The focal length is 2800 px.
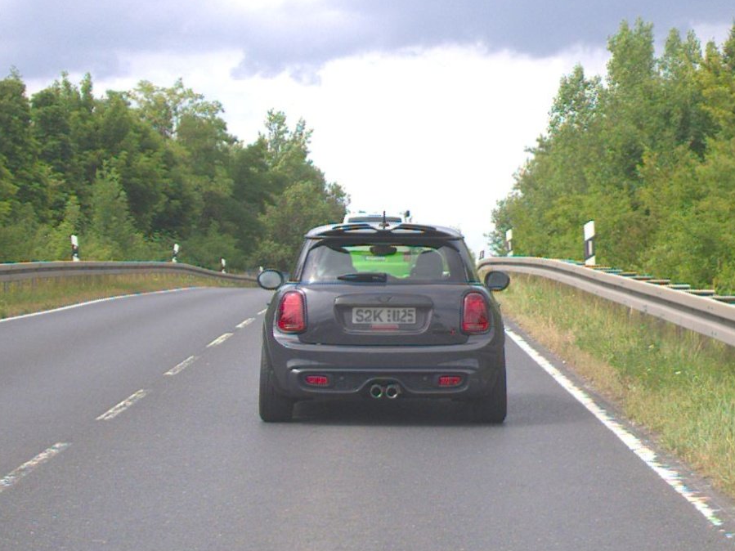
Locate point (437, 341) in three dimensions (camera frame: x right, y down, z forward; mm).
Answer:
(474, 438, 18782)

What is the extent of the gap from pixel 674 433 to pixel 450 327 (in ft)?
5.39

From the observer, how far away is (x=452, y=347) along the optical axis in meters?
18.8

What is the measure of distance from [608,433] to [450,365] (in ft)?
3.77

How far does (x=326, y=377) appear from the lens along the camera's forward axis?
18.7 metres

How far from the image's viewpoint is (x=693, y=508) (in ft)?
46.3

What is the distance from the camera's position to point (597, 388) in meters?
23.5

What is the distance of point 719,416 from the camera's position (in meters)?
18.3

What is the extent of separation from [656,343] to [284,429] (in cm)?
824

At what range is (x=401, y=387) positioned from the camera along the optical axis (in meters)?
19.3

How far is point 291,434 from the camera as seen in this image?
18.8 meters

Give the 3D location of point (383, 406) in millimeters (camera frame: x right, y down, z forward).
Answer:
(111, 884, 19084)

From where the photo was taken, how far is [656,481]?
1543 cm

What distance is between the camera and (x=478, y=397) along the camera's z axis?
18.7 metres

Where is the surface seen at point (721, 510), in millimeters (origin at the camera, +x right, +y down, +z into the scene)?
(1757, 1160, 13917)

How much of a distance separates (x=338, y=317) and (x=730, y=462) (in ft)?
12.2

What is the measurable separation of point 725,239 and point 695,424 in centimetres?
2336
